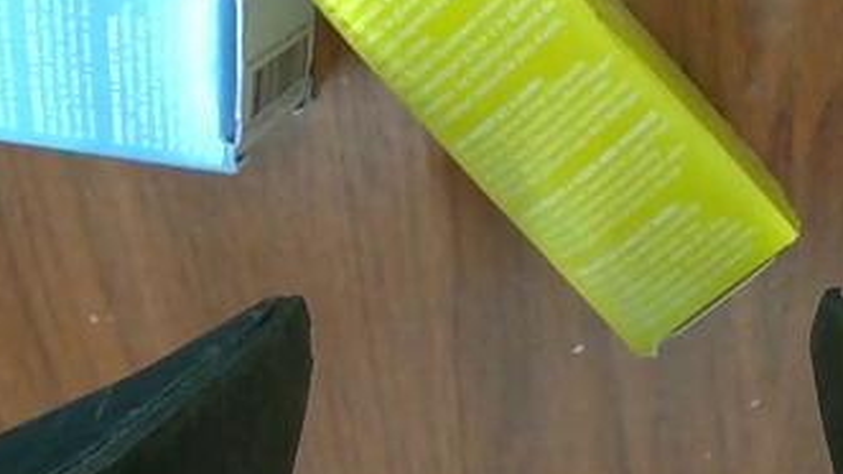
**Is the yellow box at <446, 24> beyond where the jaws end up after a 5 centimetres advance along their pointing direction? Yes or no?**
No.

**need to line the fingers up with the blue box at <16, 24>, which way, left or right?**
Left.

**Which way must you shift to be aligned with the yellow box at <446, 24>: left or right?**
Left.

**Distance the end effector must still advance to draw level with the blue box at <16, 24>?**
30 millimetres.

